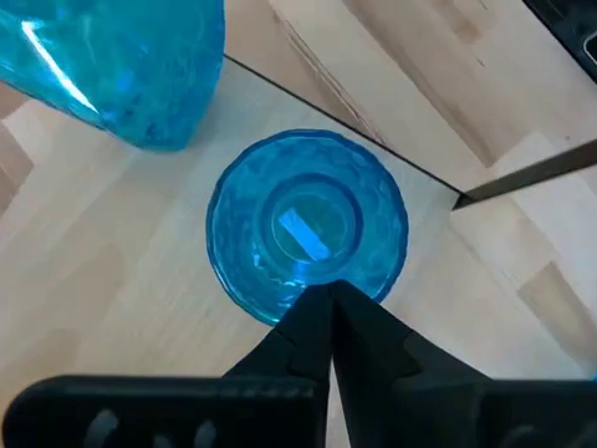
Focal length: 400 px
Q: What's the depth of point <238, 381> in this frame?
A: About 3.5 centimeters from the camera.
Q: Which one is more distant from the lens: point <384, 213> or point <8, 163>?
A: Point <8, 163>, it's more distant.
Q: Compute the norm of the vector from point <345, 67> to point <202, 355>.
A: roughly 19.4 centimeters
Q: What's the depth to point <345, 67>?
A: Close to 26.2 centimeters.
